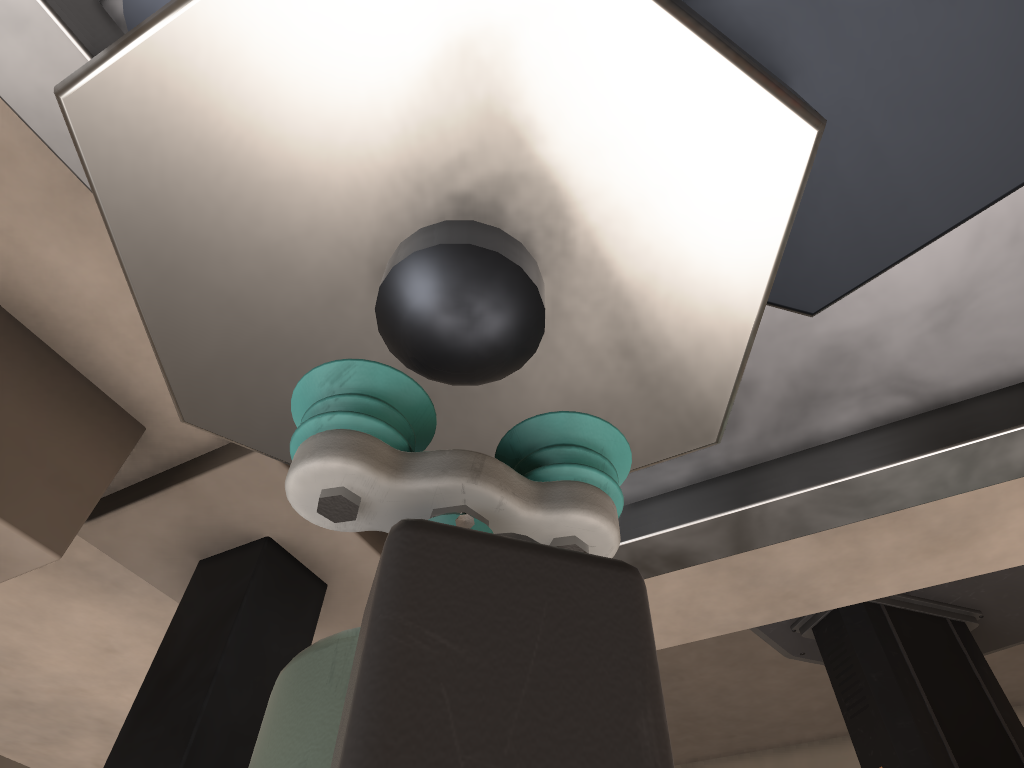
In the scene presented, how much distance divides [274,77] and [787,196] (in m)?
0.155

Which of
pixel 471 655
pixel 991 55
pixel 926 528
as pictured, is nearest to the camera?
pixel 471 655

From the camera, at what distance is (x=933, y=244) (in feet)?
0.920

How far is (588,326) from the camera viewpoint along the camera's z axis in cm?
23.5

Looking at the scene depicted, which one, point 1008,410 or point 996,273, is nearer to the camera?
point 996,273

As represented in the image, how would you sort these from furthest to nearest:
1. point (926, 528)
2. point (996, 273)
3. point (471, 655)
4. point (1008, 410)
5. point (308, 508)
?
point (926, 528) → point (1008, 410) → point (996, 273) → point (308, 508) → point (471, 655)

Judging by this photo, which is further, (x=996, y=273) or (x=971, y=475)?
(x=971, y=475)

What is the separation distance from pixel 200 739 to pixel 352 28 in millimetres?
322

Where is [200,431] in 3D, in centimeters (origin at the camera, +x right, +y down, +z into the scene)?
(-18.0, 2.7, 37.8)

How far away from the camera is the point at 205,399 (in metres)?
0.260

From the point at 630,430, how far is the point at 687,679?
64.13 inches

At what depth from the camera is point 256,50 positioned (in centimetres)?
17.9

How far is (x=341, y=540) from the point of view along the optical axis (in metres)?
0.408

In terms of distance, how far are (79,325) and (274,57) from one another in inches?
8.84

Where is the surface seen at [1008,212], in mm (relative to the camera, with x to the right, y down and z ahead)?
(205, -71, 271)

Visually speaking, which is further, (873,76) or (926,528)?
(926,528)

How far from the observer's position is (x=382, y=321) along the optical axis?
0.698 ft

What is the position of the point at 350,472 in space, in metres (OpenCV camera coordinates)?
(-0.031, 0.017, 0.125)

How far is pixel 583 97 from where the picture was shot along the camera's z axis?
18.6 cm

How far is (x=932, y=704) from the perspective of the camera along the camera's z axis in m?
0.847

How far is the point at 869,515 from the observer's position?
354 mm

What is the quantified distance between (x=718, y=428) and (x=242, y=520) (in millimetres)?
287

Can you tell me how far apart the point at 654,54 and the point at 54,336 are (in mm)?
323
